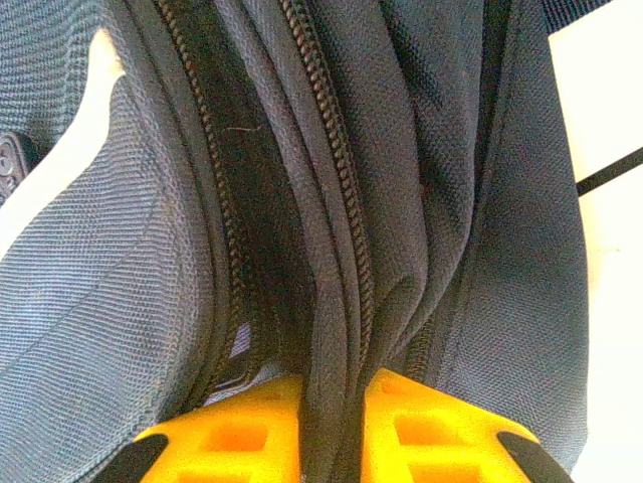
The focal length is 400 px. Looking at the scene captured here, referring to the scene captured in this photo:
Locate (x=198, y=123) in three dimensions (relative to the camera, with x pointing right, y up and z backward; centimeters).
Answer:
(-2.1, 2.1, -6.9)

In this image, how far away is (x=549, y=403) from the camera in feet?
0.378

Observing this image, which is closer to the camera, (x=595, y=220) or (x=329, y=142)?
(x=329, y=142)

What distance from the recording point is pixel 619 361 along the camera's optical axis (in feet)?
0.372

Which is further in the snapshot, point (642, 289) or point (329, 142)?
point (642, 289)

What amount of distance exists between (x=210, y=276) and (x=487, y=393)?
0.291ft

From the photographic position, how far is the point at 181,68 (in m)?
0.067

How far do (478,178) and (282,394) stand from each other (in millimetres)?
79

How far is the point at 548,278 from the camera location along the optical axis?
0.376 ft

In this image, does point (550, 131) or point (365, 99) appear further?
point (550, 131)

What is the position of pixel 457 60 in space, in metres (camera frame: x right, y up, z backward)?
(0.029, 0.039, -0.083)

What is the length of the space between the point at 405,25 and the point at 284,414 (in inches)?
3.03

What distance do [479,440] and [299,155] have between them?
0.054 metres

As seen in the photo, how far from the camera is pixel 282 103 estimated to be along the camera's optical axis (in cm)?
6.8

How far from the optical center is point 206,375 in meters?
0.076

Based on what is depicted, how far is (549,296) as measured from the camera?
11.5cm

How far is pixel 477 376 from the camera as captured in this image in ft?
0.377

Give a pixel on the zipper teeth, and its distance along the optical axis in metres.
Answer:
(343, 179), 0.072 metres
